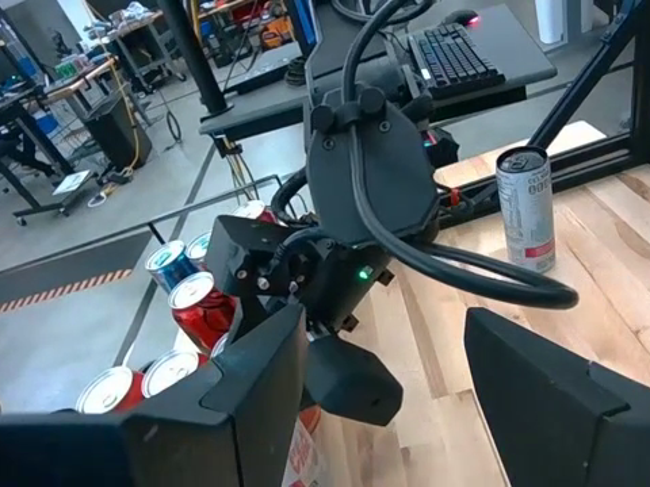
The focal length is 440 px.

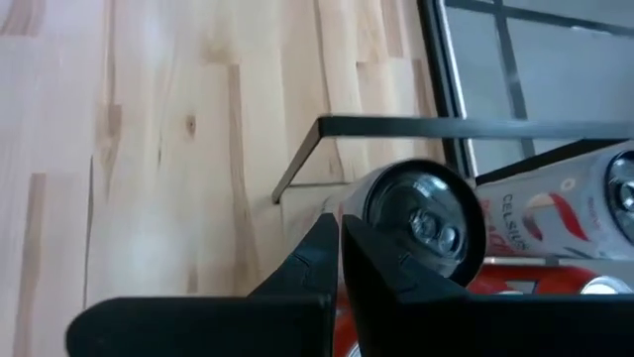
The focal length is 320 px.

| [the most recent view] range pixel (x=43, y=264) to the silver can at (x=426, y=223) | 0.29 meters |
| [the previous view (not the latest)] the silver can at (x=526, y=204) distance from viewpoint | 0.48 meters |
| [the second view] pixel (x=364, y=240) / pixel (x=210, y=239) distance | 0.24 meters |
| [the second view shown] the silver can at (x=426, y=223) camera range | 0.13 meters |
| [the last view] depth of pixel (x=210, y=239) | 0.29 meters |
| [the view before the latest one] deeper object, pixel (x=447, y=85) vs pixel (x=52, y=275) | pixel (x=52, y=275) |
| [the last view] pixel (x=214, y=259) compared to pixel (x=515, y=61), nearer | pixel (x=214, y=259) |
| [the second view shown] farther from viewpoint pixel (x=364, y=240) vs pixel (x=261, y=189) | pixel (x=261, y=189) |
